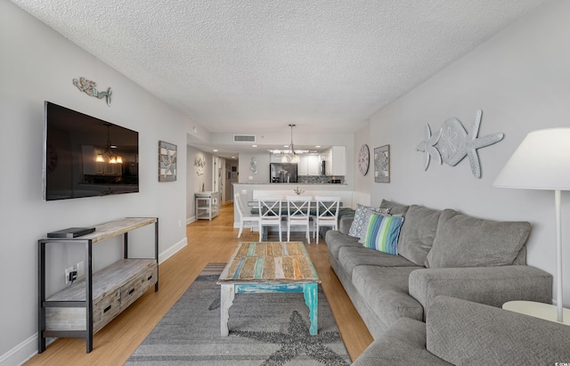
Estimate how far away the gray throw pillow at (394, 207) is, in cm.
315.2
